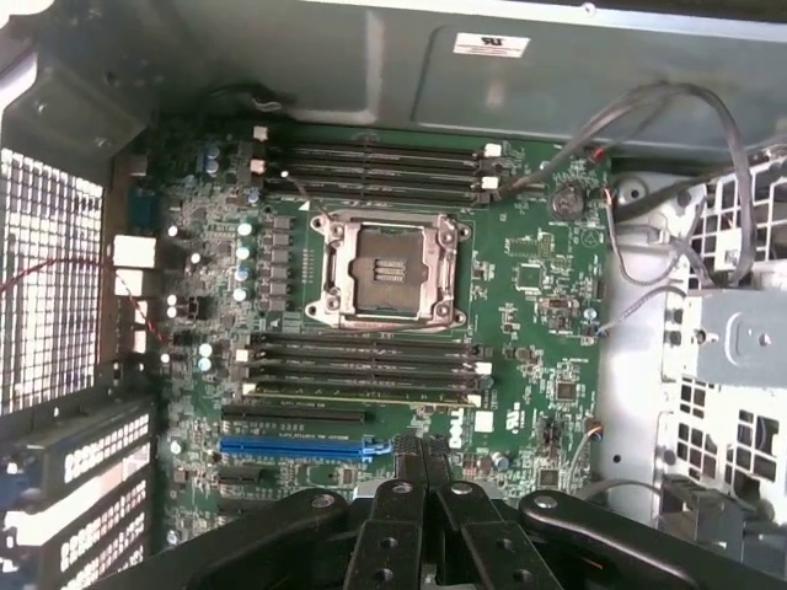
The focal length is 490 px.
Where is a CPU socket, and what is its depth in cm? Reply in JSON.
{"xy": [389, 263], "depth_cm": 31.2}
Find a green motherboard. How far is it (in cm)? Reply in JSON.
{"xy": [362, 298], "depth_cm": 31.1}
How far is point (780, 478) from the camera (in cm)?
25.4
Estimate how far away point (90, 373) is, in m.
0.268
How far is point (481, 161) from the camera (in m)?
0.300
